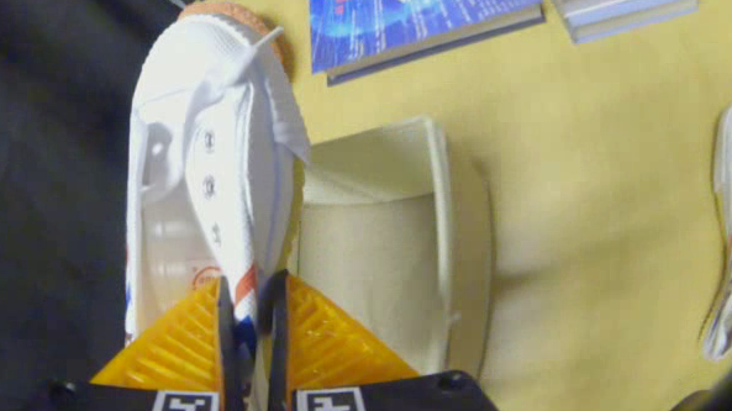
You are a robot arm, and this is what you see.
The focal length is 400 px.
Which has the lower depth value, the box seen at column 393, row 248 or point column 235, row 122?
Point column 235, row 122.
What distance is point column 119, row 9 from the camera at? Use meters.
0.58 meters.
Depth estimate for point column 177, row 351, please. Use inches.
4 inches.
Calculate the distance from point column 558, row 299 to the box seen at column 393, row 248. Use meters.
0.17 meters.
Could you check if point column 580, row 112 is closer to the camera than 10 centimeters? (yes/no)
No.
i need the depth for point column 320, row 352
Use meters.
0.11 meters.
